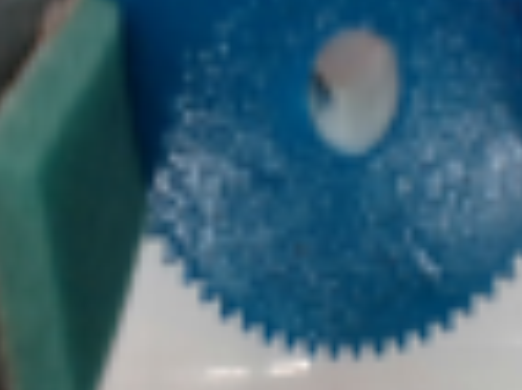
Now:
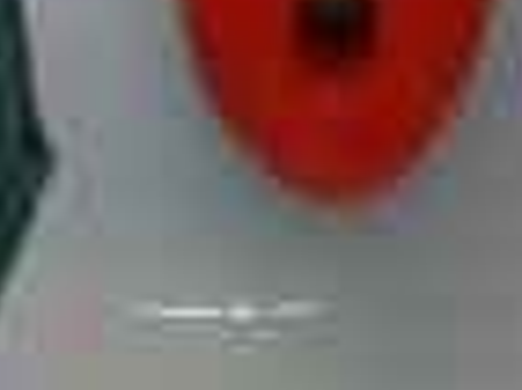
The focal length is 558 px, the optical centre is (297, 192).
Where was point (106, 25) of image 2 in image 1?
out of view
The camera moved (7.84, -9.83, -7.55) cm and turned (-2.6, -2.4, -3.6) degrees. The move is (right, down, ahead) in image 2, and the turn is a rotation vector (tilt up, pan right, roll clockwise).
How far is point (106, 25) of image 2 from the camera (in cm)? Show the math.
Match in image 1: out of view, so can't triangulate
Estimated depth: about 34.9 cm
